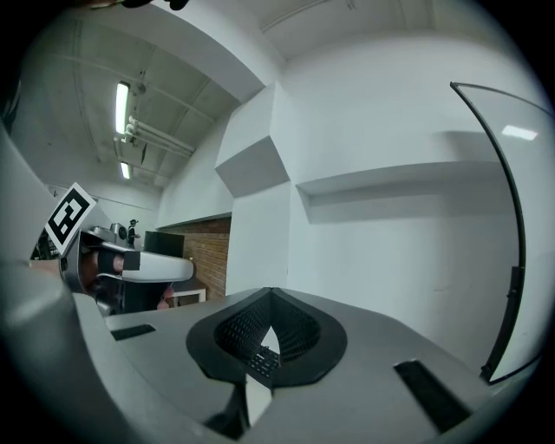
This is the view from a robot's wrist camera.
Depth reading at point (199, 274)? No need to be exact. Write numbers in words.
one hundred twenty-seven centimetres
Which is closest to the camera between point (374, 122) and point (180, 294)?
point (374, 122)
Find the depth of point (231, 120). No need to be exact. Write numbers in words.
seventy-two centimetres
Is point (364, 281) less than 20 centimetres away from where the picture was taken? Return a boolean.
false
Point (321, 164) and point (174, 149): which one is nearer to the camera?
point (321, 164)
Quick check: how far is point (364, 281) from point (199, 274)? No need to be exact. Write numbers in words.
one hundred fifty centimetres
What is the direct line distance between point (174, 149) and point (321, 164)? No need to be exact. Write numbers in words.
two hundred sixty-four centimetres
